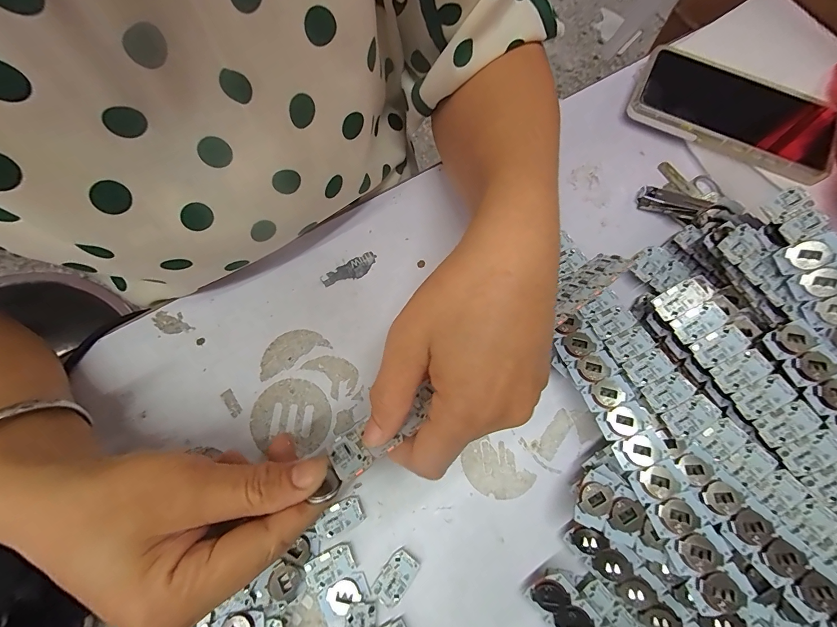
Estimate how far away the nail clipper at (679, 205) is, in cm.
29.7
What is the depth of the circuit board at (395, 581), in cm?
22.7
